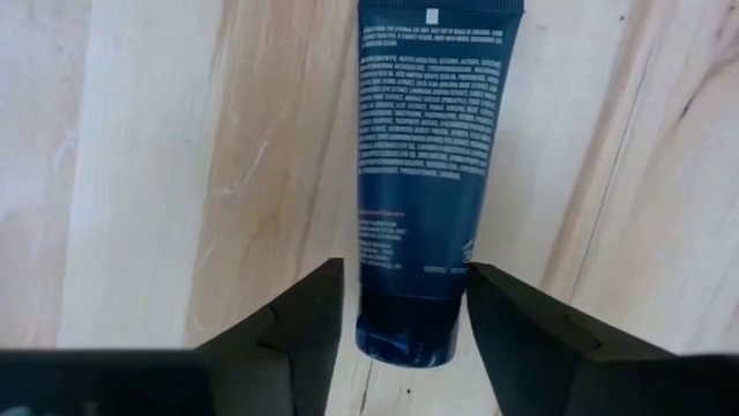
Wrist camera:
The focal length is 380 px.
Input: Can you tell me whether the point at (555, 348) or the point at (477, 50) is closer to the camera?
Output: The point at (555, 348), I think.
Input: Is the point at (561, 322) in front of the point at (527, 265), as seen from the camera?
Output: yes
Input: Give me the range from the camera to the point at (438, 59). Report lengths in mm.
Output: 96 mm.
